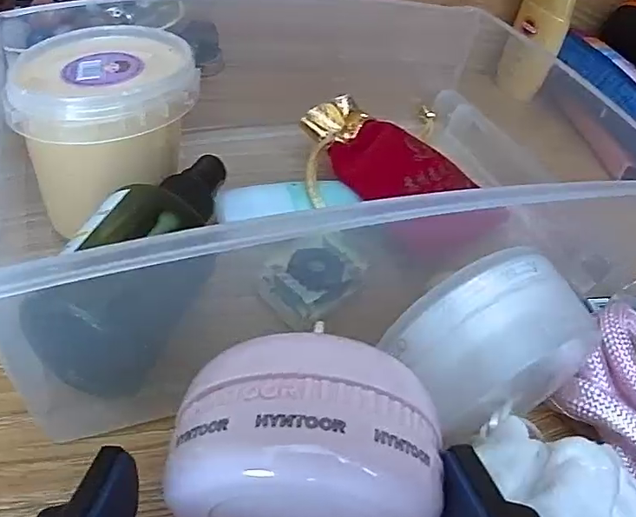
> Compare the depth of the surface at <554, 420> and the surface at <318, 393>; which is closer to the camera? Tell me briefly.
The surface at <318, 393>, I think.
> what is distance of the surface at <218, 164> to the camera
Tell me briefly.
0.193 m, roughly.
> distance camera the surface at <310, 486>
Tell me briefly.
Depth: 0.083 m.
> Give the depth of the surface at <376, 506> relative to the camera. Tell me briefly.
Close to 0.086 m.
> How far does the surface at <599, 466> lie from the point of view of this shot? Answer in a sentence.
I'd say 0.107 m.
> The surface at <310, 486> from the surface at <376, 506>, distance? Answer in a sentence.
I get 0.013 m.
> What depth would a depth sensor at the camera report for the surface at <74, 16>? Tell me briefly.
Somewhere near 0.188 m.
> Find the real distance, not the image one, between the surface at <318, 393> and the surface at <554, 420>. Tell me briefly.
Straight line: 0.125 m.
